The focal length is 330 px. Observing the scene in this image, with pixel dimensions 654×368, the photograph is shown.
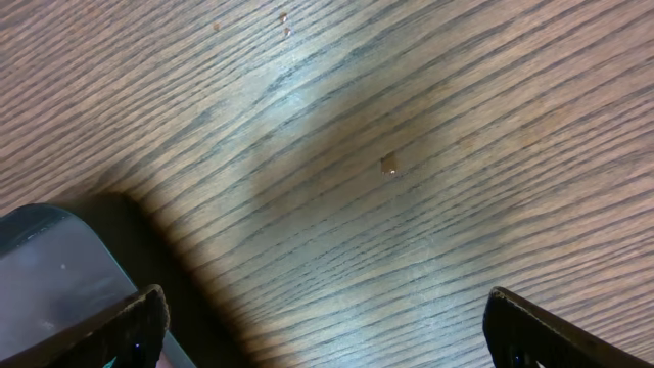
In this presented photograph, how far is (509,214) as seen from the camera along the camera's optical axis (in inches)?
6.91

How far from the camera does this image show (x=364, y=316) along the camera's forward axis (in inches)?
7.66

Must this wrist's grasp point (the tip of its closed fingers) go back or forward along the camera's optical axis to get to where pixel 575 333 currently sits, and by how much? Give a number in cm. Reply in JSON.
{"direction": "back", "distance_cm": 2.8}

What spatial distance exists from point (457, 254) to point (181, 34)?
182mm

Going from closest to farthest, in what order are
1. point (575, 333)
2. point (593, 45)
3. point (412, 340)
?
point (575, 333), point (593, 45), point (412, 340)

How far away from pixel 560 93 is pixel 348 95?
0.337ft

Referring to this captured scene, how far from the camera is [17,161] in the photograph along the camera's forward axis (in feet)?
0.587

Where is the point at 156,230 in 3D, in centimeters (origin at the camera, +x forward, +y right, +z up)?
(18.6, -9.4, -2.7)

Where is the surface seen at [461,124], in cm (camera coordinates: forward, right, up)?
(16.5, 6.9, 2.9)

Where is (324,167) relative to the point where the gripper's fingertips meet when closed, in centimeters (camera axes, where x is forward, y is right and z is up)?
(7.8, 0.0, 4.3)

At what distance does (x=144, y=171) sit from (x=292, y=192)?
81 millimetres

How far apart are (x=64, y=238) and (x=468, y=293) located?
231 millimetres

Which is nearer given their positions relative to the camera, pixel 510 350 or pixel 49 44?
pixel 510 350

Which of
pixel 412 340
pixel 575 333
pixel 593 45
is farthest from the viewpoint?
pixel 412 340

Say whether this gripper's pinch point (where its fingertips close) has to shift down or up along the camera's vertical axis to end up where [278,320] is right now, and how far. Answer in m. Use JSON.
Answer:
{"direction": "down", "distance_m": 0.047}

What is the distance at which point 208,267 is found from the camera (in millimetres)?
190

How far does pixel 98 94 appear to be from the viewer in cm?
16.8

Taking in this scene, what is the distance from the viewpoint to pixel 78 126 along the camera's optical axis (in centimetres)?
17.3

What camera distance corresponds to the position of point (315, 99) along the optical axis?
0.541 feet

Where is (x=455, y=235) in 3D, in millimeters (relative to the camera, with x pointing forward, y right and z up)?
(180, 71, -29)

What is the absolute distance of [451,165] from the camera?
170 mm

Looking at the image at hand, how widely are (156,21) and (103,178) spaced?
0.287 ft

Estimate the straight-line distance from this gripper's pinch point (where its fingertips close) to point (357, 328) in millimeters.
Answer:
116

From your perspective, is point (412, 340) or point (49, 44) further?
point (412, 340)

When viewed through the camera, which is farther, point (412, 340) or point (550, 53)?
point (412, 340)

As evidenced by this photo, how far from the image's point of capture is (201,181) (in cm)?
17.8

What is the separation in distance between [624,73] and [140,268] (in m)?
0.249
